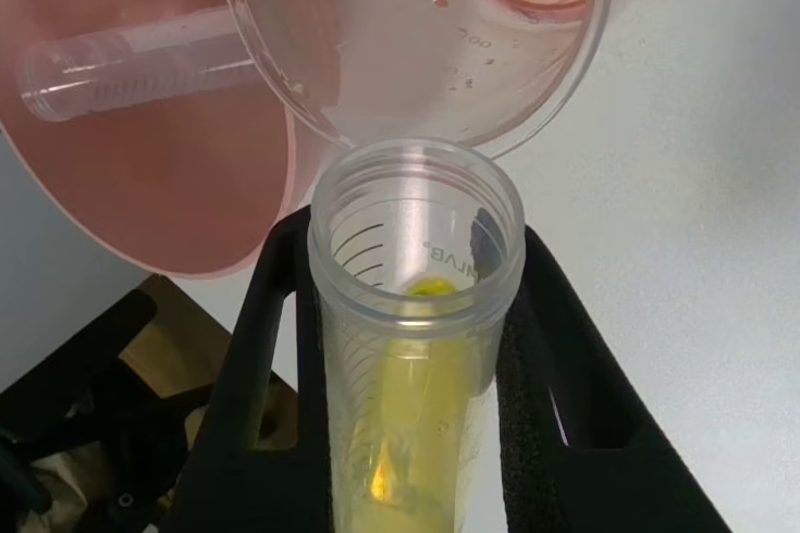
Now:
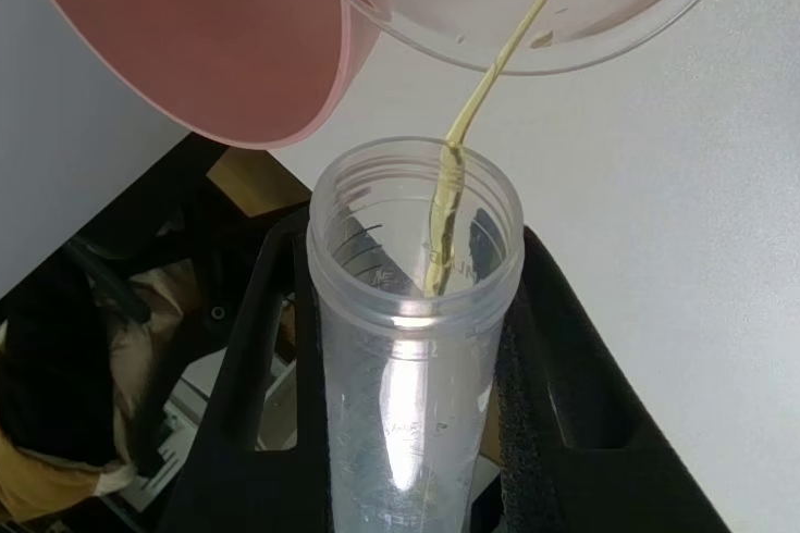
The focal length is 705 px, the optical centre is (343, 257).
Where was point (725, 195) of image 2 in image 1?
[610, 316]
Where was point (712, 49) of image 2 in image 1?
[584, 192]
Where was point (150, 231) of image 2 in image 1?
[58, 411]
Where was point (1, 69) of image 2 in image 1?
out of view
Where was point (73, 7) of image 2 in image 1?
[34, 157]
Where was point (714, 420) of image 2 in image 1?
out of view
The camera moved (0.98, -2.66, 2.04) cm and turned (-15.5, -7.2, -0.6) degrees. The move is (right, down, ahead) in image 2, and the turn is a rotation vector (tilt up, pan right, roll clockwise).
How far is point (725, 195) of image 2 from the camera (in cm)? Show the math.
In image 1: (610, 316)
Lens distortion: small
Without the rotation = (610, 316) rotated by (15.5, 7.2, 0.6) degrees = (722, 125)
Disparity in y = 125 − 195 = -70 px
Pixels from centre = 125 − 257 = -132 px
Depth = (focal length × move down − pixels from centre × move ahead) ÷ disparity = (705 × (-2.66) − (-132) × 2.04) ÷ (-70) = (-1875.3 − (-269.28)) ÷ (-70) = -1606.02 ÷ (-70) = 22.9 cm
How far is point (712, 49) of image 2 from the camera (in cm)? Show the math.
In image 1: (584, 192)
Lens distortion: small
Without the rotation = (584, 192) rotated by (15.5, 7.2, 0.6) degrees = (711, -17)
Disparity in y = -17 − 49 = -66 px
Pixels from centre = -17 − 257 = -274 px
Depth = (focal length × move down − pixels from centre × move ahead) ÷ disparity = (705 × (-2.66) − (-274) × 2.04) ÷ (-66) = (-1875.3 − (-558.96)) ÷ (-66) = -1316.34 ÷ (-66) = 19.9 cm
